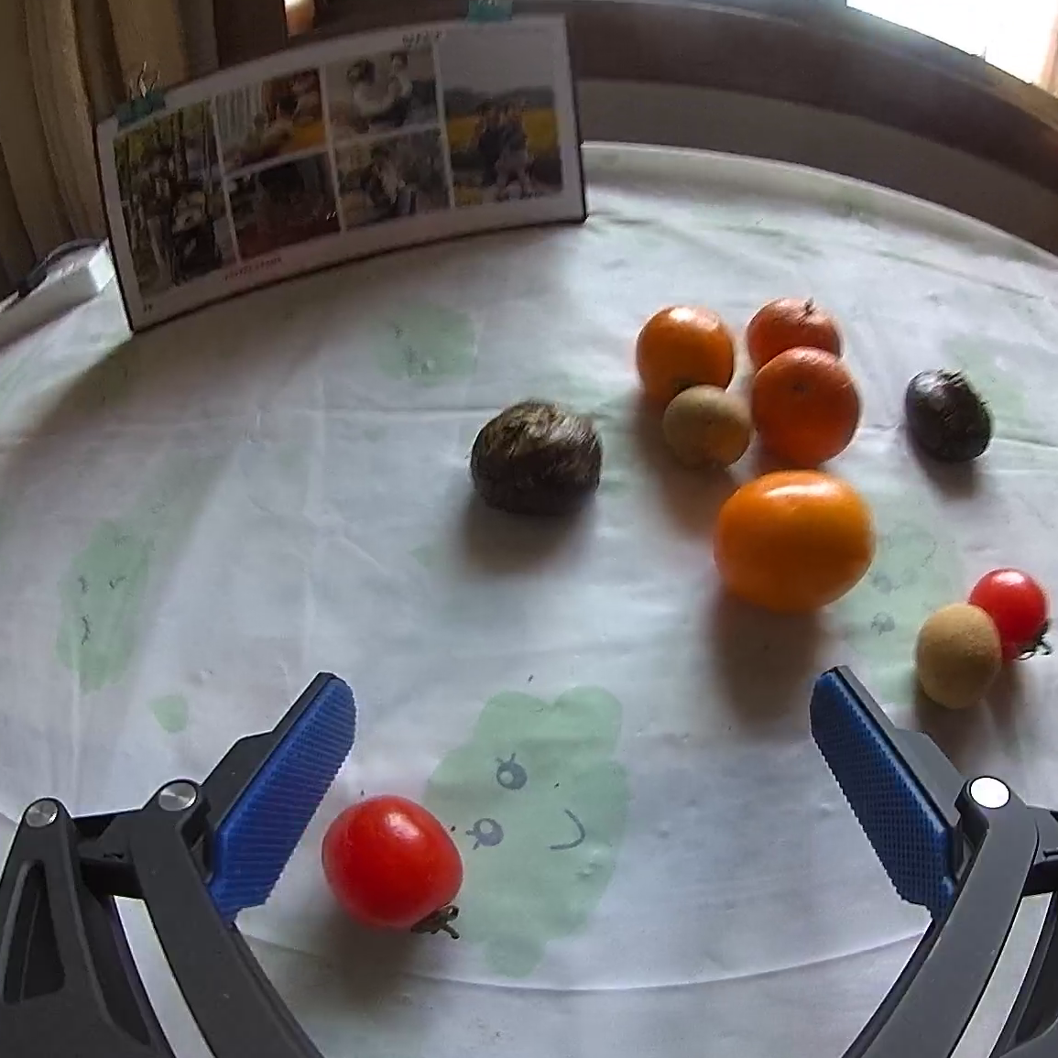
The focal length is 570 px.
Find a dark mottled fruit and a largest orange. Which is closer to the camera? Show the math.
Dark mottled fruit: at (539, 457), depth ≈ 15.6 cm
Largest orange: at (793, 539), depth ≈ 12.8 cm
Comparison: 12.8 < 15.6
Closer to the camera: largest orange
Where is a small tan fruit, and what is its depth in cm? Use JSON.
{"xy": [955, 659], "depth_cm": 11.8}
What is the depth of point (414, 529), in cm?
16.3
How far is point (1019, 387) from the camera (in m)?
0.231
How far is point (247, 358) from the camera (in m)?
0.224
